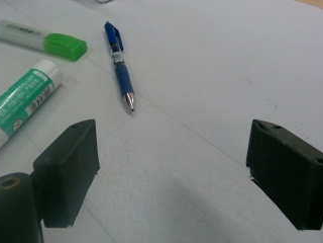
* **real distance the green highlighter at pixel [39, 38] to the green-and-white glue stick at pixel [7, 111]:** 0.113 m
* **the green highlighter at pixel [39, 38] depth estimate:** 0.228 m
* **depth offset the spot at [311, 69] relative to the spot at [168, 227]:** 0.100 m
